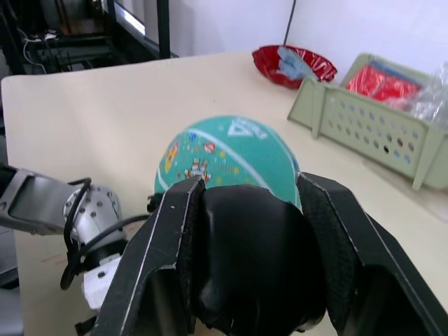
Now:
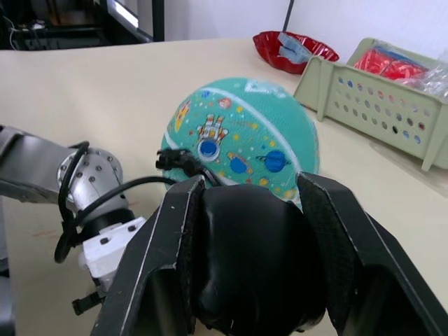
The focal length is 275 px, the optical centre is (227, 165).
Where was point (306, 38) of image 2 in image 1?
[306, 52]
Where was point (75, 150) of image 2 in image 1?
[79, 187]
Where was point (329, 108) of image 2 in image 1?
[323, 126]
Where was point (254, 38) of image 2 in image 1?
[253, 54]
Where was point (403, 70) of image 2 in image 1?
[398, 87]
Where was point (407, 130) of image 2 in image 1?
[398, 150]
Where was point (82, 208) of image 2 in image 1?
[85, 242]
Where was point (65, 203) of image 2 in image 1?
[70, 236]
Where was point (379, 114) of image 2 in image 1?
[371, 134]
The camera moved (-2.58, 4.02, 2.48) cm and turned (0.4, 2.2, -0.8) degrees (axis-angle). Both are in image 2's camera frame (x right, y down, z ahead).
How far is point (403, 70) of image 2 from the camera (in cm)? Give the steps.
Same point in image 1: (398, 87)
Lens distortion: small
Without the rotation = (398, 87) rotated by (-0.4, -2.2, 0.8) degrees = (384, 93)
Disparity in y = 93 - 70 = 23 px
Pixels from centre = 93 - 165 = -72 px
Depth = (focal length * move down - pixels from centre * move ahead) / disparity = (275 * 4.02 - (-72) * 2.48) / 23 = (1105.5 - (-178.56)) / 23 = 1284.06 / 23 = 55.8 cm
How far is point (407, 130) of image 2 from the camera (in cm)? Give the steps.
Same point in image 1: (398, 150)
Lens distortion: small
Without the rotation = (398, 150) rotated by (-0.4, -2.2, 0.8) degrees = (384, 155)
Disparity in y = 155 - 130 = 25 px
Pixels from centre = 155 - 165 = -10 px
Depth = (focal length * move down - pixels from centre * move ahead) / disparity = (275 * 4.02 - (-10) * 2.48) / 25 = (1105.5 - (-24.8)) / 25 = 1130.3 / 25 = 45.2 cm
